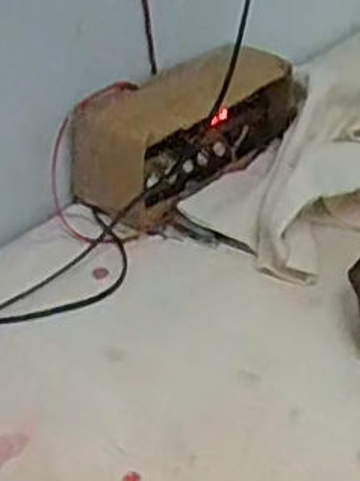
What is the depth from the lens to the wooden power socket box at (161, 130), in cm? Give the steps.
Edge pixels: (77, 199), (273, 52)
Real size across the view: about 19.2 cm
Size in pixels = sqrt((273 - 77)^2 + (199 - 52)^2) = 245 px
Focal length: about 850 px
Depth = focal length * real size / size in pixels = 850 * 19.2 / 245 = 66.6 cm
